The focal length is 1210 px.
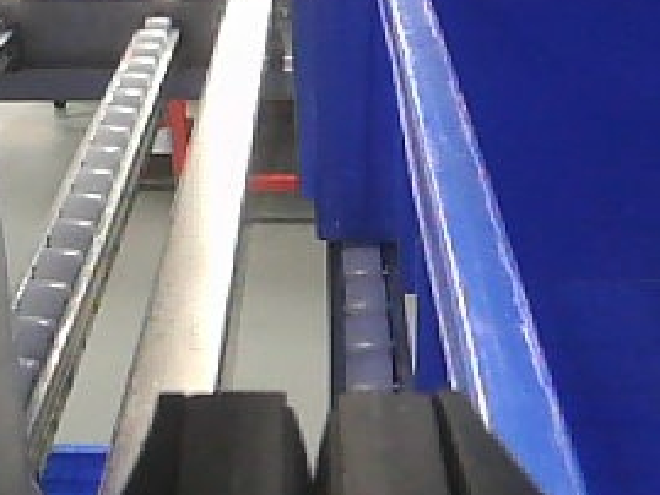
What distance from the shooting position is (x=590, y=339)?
0.567m

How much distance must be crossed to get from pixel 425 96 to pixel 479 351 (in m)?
0.151

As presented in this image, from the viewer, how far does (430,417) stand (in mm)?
109

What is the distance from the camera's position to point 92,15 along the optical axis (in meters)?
1.171

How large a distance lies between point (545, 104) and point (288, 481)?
49.3cm

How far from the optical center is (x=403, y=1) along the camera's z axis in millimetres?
467

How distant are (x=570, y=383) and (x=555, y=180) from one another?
0.365 ft

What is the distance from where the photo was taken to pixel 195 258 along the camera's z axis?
600mm

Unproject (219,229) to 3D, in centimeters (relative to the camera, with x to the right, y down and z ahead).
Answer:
(-5.8, -1.0, 63.1)

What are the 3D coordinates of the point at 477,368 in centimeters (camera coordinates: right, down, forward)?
(3.0, 2.5, 25.0)

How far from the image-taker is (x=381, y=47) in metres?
0.606

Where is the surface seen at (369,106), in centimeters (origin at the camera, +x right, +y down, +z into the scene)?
(2.0, -7.5, 63.7)

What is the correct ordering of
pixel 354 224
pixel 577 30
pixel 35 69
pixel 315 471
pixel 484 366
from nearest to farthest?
pixel 315 471 → pixel 484 366 → pixel 577 30 → pixel 354 224 → pixel 35 69

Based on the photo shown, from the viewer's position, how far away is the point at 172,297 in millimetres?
559

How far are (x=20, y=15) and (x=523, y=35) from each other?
2.303ft

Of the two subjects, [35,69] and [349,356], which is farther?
[35,69]

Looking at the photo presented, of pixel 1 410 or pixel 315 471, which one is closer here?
pixel 315 471

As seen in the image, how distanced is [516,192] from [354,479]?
50.8 cm

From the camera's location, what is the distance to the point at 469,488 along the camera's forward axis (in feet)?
0.317

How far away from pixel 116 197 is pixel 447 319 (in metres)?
0.485

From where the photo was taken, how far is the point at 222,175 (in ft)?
2.307

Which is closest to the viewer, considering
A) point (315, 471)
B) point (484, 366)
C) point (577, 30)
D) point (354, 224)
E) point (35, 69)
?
point (315, 471)
